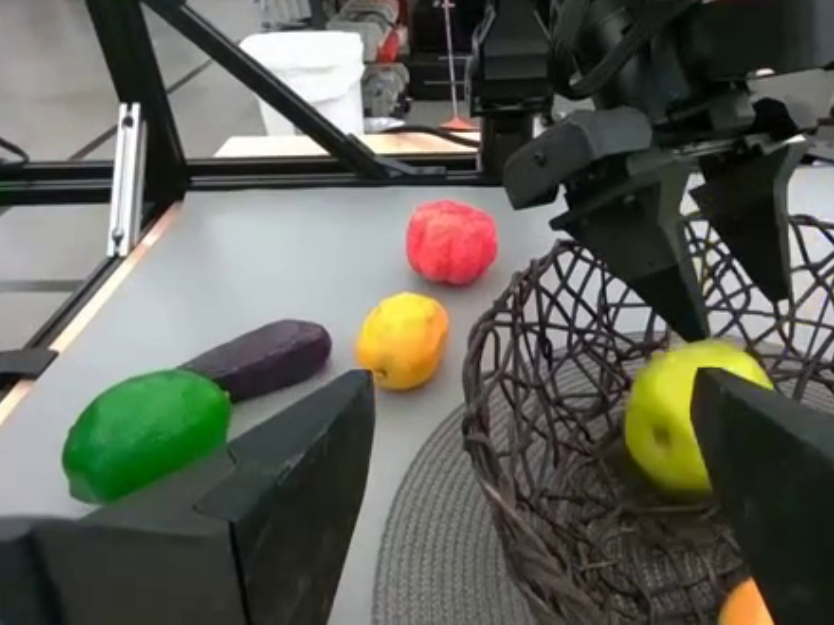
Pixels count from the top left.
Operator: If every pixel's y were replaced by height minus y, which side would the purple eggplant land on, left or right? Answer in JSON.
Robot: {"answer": "left"}
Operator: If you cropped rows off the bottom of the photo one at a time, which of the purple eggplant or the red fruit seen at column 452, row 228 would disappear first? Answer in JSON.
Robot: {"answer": "the purple eggplant"}
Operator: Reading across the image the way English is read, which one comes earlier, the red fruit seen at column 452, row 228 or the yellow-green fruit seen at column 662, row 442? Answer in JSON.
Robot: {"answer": "the red fruit"}
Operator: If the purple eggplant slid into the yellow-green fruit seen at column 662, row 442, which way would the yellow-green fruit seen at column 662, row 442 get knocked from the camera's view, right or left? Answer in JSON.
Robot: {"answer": "right"}
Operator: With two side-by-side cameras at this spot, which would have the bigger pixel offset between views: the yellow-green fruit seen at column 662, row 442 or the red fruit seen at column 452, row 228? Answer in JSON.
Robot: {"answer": "the yellow-green fruit"}
